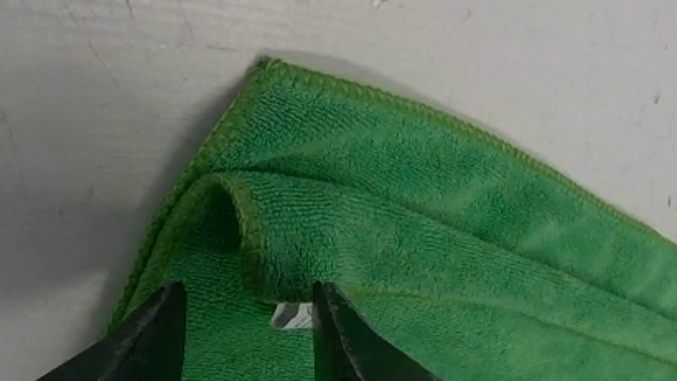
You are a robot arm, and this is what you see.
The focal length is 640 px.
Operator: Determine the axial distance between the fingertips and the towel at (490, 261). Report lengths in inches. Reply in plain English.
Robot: Projected onto the approach axis, the distance from the fingertips to the towel at (490, 261) comes to 1.6 inches.
